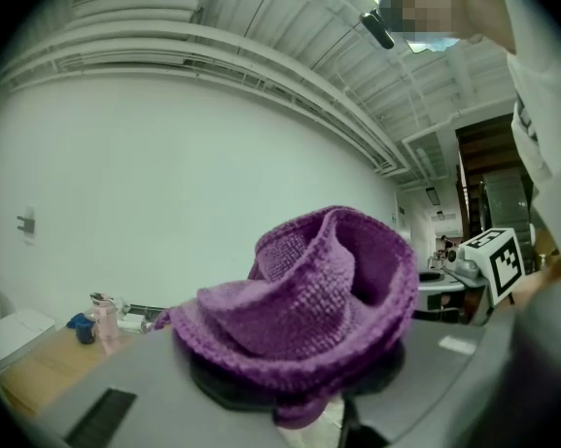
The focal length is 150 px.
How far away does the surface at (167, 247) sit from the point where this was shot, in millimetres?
816 millimetres.
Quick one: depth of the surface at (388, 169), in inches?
81.1 inches.
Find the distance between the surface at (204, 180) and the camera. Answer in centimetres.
97.5 centimetres.
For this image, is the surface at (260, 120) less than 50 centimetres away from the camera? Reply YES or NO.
NO.
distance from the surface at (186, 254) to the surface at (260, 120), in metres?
1.315 metres.
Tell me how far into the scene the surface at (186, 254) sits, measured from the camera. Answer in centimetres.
86.5 centimetres.
